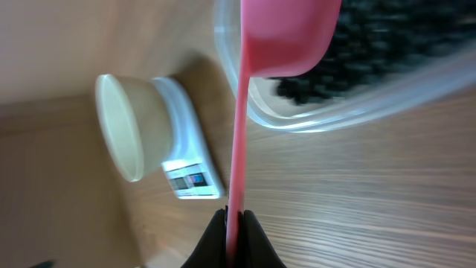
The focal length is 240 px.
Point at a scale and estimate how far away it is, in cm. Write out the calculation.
Position in the image: (187, 166)
Endpoints: (155, 78), (200, 198)
Apparent size = √((200 − 155)² + (198 − 78)²) = 128 px
Physical size ≈ 21.0 cm
Distance from the camera = focal length × physical size / apparent size = 240 × 21.0 / 128 = 39.4 cm
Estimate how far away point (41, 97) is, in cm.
92.5
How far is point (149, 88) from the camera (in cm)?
34.9
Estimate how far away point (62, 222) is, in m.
0.909
